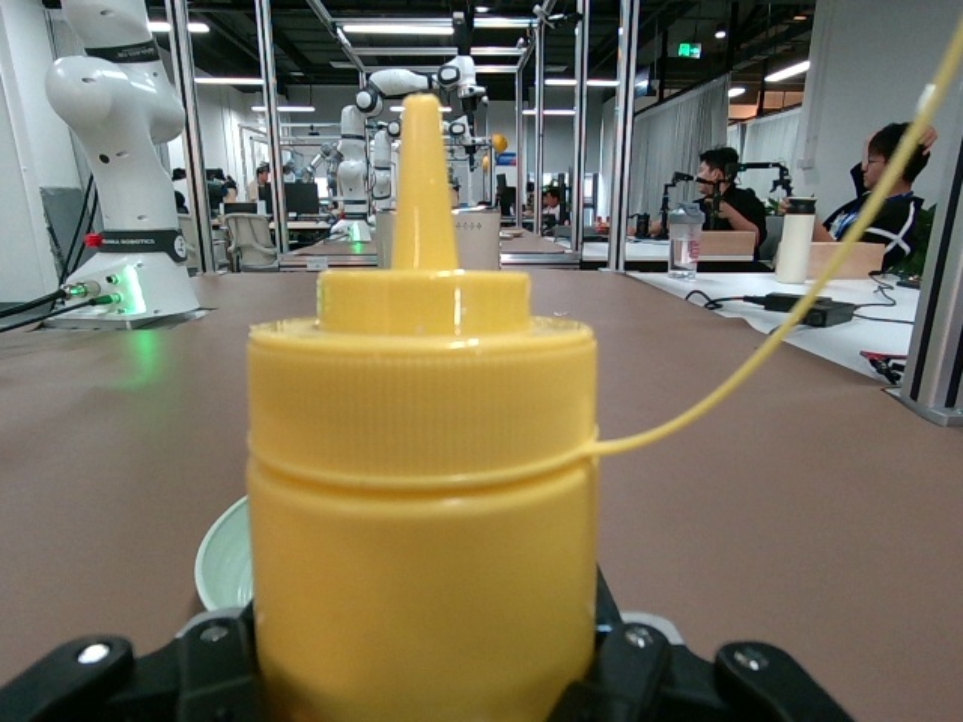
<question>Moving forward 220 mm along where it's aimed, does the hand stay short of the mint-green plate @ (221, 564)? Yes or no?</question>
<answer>No.</answer>
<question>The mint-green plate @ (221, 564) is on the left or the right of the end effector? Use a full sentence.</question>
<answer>Relative to the end effector, the mint-green plate @ (221, 564) falls on the left.</answer>
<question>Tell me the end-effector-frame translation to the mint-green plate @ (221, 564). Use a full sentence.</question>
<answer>Measured from the fingertips in the end effector's frame, the mint-green plate @ (221, 564) lies 0.117 m left, 0.052 m down and 0.115 m forward.</answer>
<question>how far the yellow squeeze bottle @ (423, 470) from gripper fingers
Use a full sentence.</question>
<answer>The yellow squeeze bottle @ (423, 470) sits 0.093 m from the gripper's fingertips.</answer>
